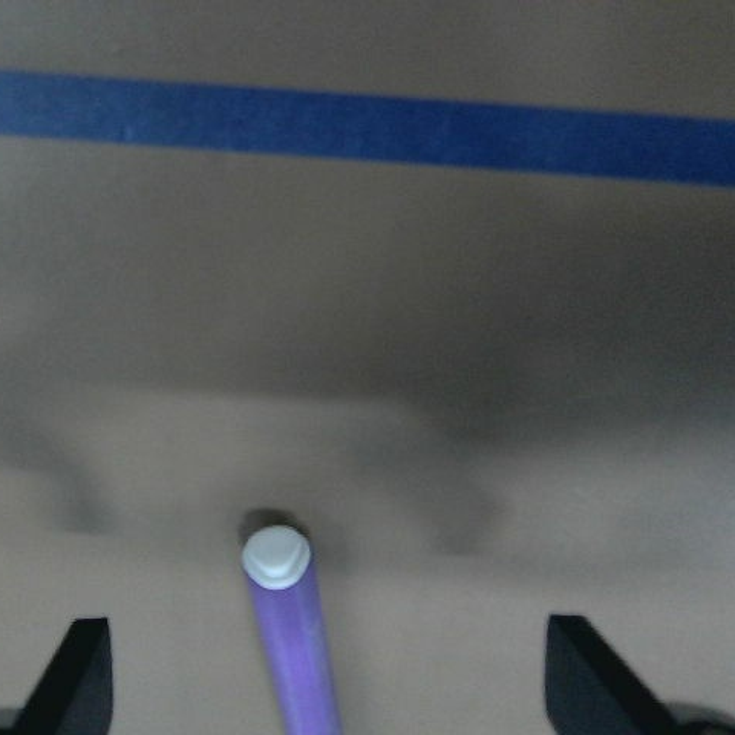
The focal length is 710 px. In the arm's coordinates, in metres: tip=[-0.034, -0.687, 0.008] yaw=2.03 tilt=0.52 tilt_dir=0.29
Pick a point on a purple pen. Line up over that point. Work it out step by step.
Purple pen: at (290, 637)
Spot straight below the gripper: (332, 578)
Error right in the picture ~ -0.010 m
Error up in the picture ~ -0.011 m
Picture right, in the arm's axes = (cos(yaw), sin(yaw)) = (cos(2.03), sin(2.03)) = (-0.443, 0.896)
Picture up, in the arm's axes = (-sin(yaw), cos(yaw)) = (-0.896, -0.443)
Move = error right * picture right + error up * picture up = -0.010 * (-0.443, 0.896) + (-0.011) * (-0.896, -0.443) = (0.014, -0.004) m
Goal = tip + move = (-0.034, -0.687) + (0.014, -0.004) = (-0.020, -0.691) m
Distance to move = sqrt(0.014**2 + (-0.004)**2) = 0.015 m
Lined up before the move (within 0.02 m)? 0.015 < 0.02, so yes
